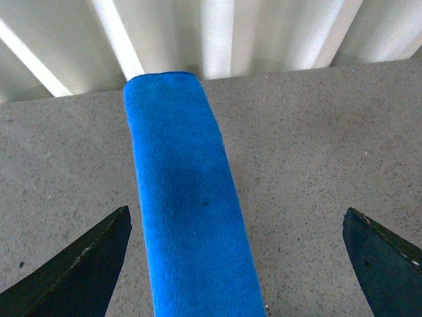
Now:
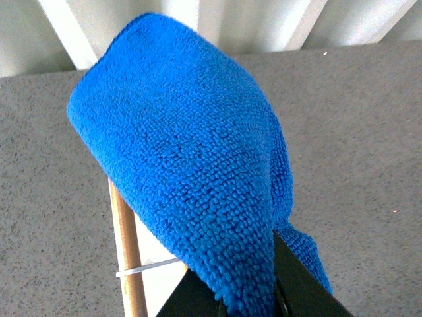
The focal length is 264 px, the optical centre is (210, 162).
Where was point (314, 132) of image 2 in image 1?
[340, 142]
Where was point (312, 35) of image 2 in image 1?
[340, 54]
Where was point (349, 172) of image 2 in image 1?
[375, 179]
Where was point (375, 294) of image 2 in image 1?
hidden
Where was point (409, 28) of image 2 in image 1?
out of view
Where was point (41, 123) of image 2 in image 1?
[101, 131]
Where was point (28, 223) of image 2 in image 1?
[86, 210]
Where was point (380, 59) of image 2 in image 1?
[410, 74]
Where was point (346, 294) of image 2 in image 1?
hidden
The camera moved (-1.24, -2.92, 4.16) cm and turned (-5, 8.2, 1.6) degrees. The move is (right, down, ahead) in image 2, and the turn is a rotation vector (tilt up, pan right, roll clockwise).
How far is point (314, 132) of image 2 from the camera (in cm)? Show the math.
Match in image 1: (340, 142)
Lens distortion: small
With the camera's turn undone = (340, 142) rotated by (5, -8.2, -1.6) degrees = (296, 117)
Parallax in x = 296 - 314 = -18 px
Pixels from centre = 296 - 210 = 86 px
Depth = (focal length * move right - pixels from centre * move ahead) / parallax = (264 * (-1.24) - 86 * 4.16) / (-18) = (-327.36 - 357.76) / (-18) = -685.12 / (-18) = 38.1 cm
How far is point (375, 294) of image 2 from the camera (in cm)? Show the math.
Match in image 1: hidden, so can't triangulate
Estimated depth: about 31.2 cm
